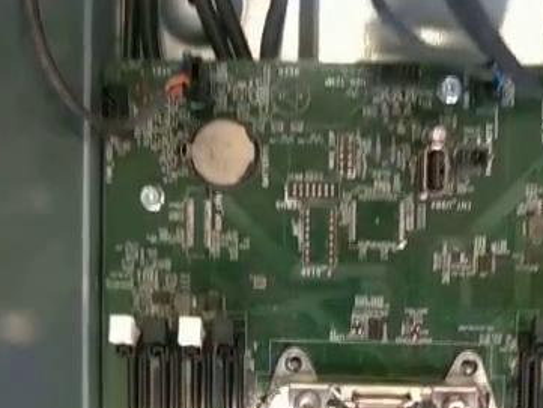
In this photo, does pixel (531, 285) lie less than 0.09 meters from the point the shot was taken from?
1) No 2) Yes
1
Can you tell if pixel (324, 158) is more than 0.3 meters away from the camera?
1) Yes 2) No
2
What is the depth value of pixel (424, 127)?
1) 0.188 meters 2) 0.087 meters
1
Could you estimate how far pixel (534, 188) is from the camera?
1) 0.182 meters 2) 0.102 meters
1
Find the distance between pixel (412, 130) and the camera.
1) 0.399 meters 2) 0.188 meters
2
